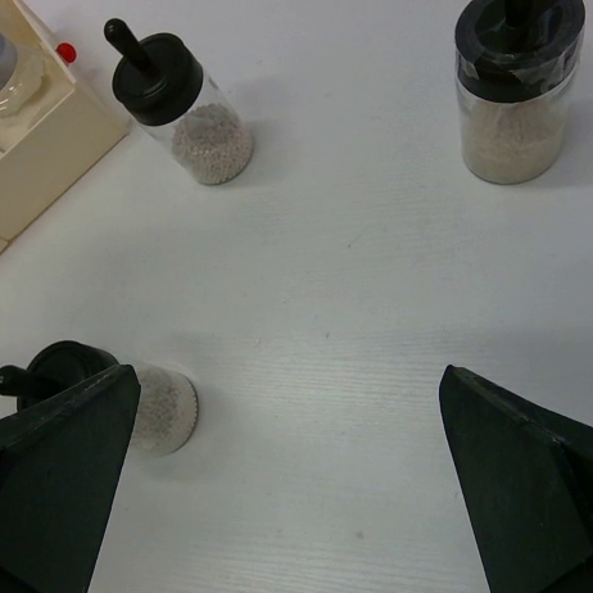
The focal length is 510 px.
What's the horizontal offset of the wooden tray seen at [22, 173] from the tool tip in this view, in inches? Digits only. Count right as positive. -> -9.6
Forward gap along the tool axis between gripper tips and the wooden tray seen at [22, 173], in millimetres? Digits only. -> 309
